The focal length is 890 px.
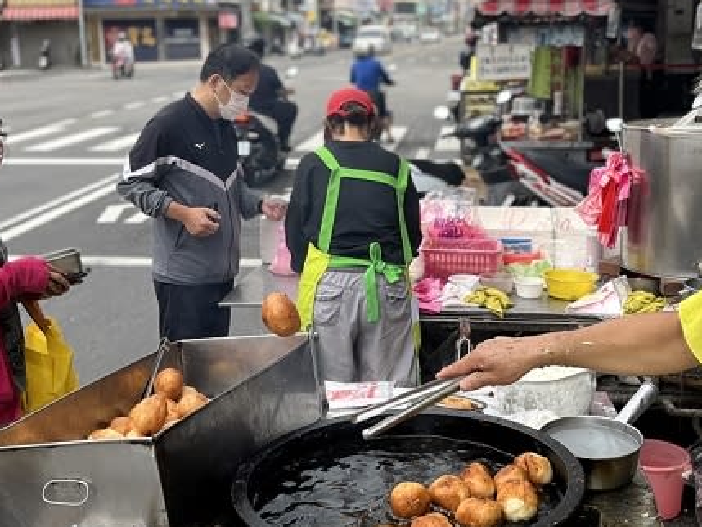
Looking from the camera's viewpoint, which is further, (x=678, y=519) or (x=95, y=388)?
(x=678, y=519)

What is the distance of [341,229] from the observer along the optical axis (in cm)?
424

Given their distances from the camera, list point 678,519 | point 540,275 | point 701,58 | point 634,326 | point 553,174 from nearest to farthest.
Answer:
1. point 634,326
2. point 678,519
3. point 540,275
4. point 553,174
5. point 701,58

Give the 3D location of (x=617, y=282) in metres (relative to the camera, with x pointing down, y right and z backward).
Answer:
(0.10, 1.42, -4.72)

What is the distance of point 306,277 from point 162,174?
3.23 ft

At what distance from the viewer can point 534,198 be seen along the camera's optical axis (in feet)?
25.3

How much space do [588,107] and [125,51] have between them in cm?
2834

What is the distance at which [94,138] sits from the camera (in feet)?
58.6

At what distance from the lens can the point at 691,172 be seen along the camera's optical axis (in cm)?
427

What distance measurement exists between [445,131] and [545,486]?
15.9 m

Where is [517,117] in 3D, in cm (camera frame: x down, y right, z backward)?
(-198, 226, -1193)

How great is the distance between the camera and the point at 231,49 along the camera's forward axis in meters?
4.80

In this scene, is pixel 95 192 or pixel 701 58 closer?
pixel 701 58

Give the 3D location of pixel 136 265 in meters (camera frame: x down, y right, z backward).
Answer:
(0.02, -2.08, -8.73)

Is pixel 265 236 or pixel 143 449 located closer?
pixel 143 449

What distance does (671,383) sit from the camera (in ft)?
14.7

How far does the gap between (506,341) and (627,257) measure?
2551 mm

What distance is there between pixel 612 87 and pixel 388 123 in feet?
17.7

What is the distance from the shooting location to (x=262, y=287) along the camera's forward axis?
5168 millimetres

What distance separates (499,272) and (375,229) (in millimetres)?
1105

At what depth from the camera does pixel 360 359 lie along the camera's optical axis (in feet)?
14.6

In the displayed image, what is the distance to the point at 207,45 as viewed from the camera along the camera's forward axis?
181ft

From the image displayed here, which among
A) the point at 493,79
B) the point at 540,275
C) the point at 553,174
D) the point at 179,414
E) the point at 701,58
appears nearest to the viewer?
the point at 179,414
